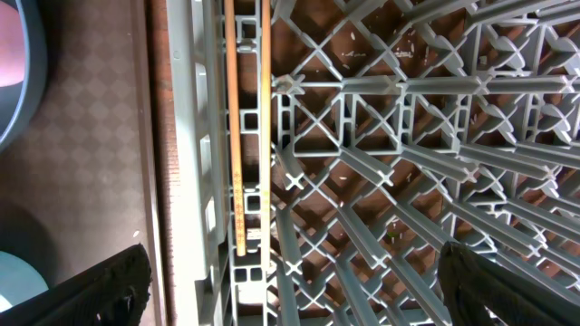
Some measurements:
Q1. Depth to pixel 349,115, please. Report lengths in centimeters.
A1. 23.7 centimeters

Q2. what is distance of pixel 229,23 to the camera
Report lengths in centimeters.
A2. 20.4 centimeters

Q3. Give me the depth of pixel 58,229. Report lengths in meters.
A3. 0.244 meters

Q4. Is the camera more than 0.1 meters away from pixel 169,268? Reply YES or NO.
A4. YES

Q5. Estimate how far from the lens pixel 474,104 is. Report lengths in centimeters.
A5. 24.9 centimeters

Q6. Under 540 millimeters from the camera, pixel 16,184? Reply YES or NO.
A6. YES

